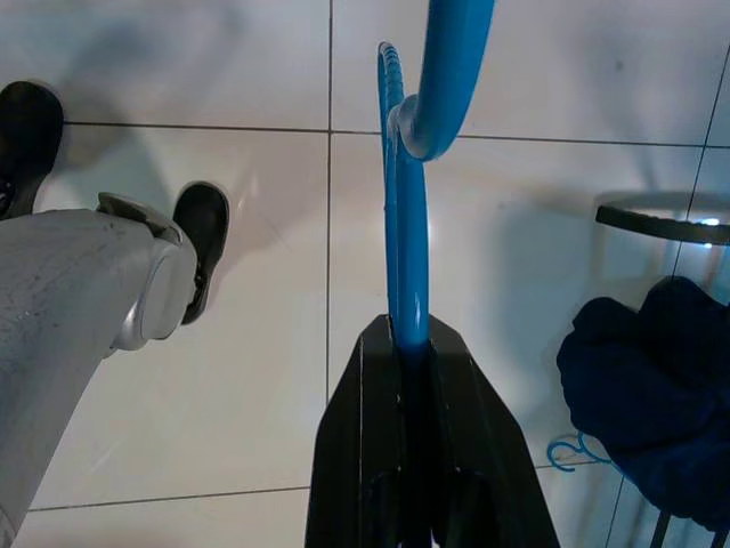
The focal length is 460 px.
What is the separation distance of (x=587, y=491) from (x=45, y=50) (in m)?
1.11

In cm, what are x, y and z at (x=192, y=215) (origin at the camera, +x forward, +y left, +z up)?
(58.5, 22.0, 6.7)

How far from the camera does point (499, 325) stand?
0.74 metres

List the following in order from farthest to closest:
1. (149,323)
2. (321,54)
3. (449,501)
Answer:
(321,54) > (149,323) > (449,501)

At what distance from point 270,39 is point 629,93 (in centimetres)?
49.0

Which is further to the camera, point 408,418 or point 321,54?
point 321,54

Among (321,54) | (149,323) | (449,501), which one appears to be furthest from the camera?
(321,54)

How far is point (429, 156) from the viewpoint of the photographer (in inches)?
2.79

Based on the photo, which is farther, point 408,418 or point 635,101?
point 635,101

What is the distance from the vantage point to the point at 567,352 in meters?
0.76

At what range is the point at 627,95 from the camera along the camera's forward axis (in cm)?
64.1

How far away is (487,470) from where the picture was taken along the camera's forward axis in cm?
6.3

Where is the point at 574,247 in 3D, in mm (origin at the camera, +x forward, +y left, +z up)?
(710, -322, 32)

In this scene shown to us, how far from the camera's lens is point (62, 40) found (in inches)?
21.12

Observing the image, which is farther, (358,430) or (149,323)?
(149,323)

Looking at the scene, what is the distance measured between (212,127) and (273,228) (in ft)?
0.49

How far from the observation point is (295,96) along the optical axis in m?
0.58

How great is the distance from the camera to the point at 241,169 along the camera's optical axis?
1.976 ft

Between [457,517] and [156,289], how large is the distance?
0.28 metres

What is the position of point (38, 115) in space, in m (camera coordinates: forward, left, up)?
(0.531, 0.378, 0.175)

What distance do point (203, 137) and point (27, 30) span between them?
0.712 feet

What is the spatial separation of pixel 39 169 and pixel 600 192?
2.476ft

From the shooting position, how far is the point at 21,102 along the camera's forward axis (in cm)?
52.7
